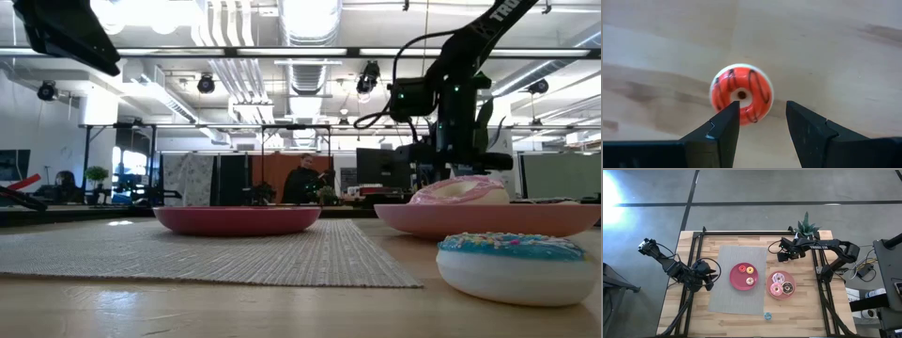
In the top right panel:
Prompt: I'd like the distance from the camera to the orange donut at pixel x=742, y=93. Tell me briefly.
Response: 12.7 centimetres, roughly.

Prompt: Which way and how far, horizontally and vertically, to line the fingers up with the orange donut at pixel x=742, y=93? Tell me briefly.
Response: Go 1.8 centimetres left and 0.4 centimetres up.

